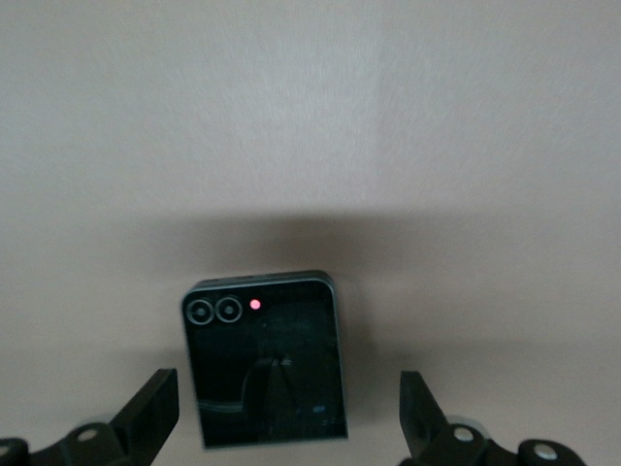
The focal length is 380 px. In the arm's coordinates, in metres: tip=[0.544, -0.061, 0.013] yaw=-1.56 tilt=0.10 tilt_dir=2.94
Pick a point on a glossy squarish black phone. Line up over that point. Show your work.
Glossy squarish black phone: at (264, 360)
Going straight down, the gripper lands at: (290, 373)
Offset right in the picture: about -0.012 m
Offset up in the picture: about 0.006 m
Picture right, in the arm's axes = (cos(yaw), sin(yaw)) = (cos(-1.56), sin(-1.56)) = (0.011, -1.000)
Picture up, in the arm's axes = (-sin(yaw), cos(yaw)) = (1.000, 0.011)
Move = offset right * picture right + offset up * picture up = -0.012 * (0.011, -1.000) + 0.006 * (1.000, 0.011) = (0.006, 0.012) m
New position = tip + move = (0.544, -0.061) + (0.006, 0.012) = (0.550, -0.049) m
Length of the move = sqrt(0.006^2 + 0.012^2) = 0.013 m
Already lined up (within 0.02 m)? 0.013 < 0.02, so yes
